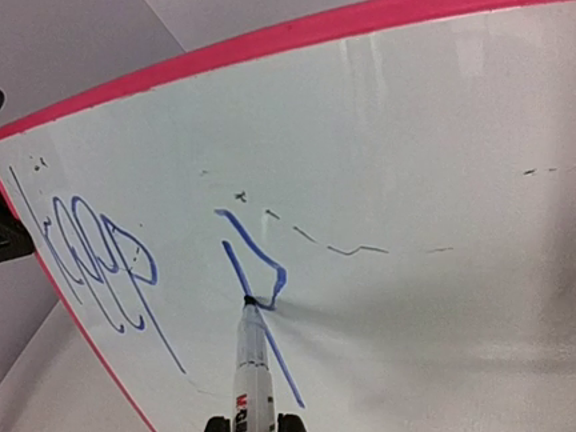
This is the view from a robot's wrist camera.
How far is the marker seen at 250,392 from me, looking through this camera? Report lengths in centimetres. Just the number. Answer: 10.5
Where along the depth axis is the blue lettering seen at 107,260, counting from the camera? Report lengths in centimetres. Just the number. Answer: 19.4
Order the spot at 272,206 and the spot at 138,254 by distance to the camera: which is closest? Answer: spot at 272,206
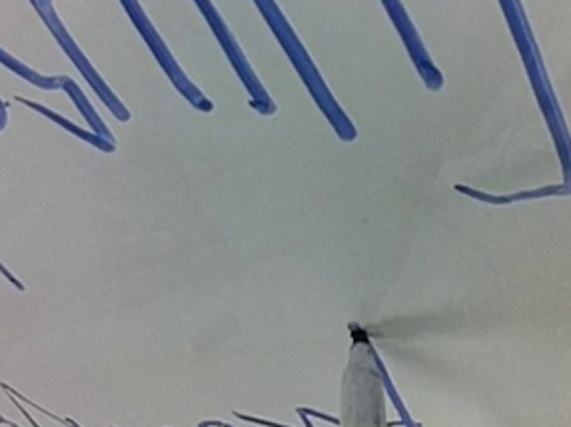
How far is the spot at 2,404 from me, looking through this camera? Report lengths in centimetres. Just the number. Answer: 23.4
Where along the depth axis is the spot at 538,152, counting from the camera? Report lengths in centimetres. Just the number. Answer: 10.5
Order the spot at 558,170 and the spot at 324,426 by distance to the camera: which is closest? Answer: spot at 558,170
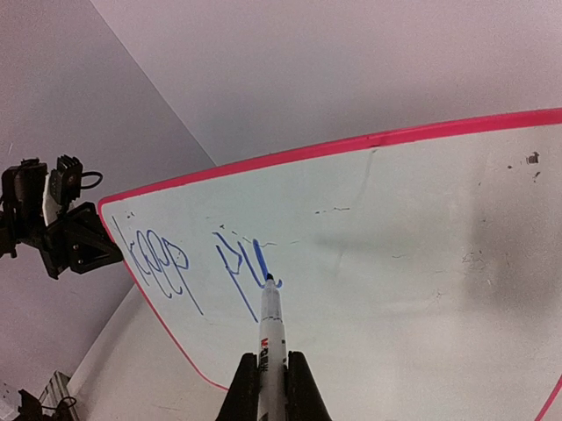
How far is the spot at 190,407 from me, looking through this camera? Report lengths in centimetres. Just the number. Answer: 40.0
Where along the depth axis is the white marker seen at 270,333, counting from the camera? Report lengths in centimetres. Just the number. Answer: 10.6
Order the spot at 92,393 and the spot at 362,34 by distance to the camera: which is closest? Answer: spot at 362,34
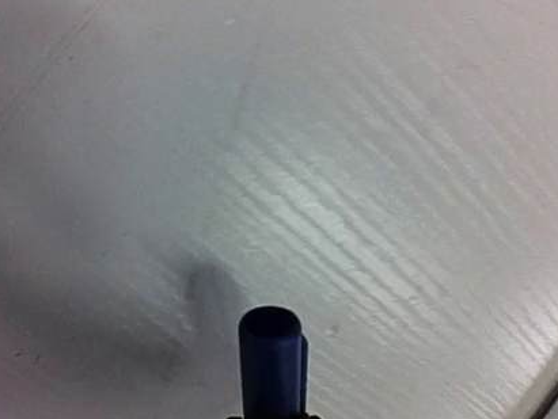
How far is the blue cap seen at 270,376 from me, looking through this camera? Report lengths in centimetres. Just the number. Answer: 7.7
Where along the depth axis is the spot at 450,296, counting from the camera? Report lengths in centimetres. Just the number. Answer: 12.2
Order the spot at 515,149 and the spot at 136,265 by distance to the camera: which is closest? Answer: spot at 136,265
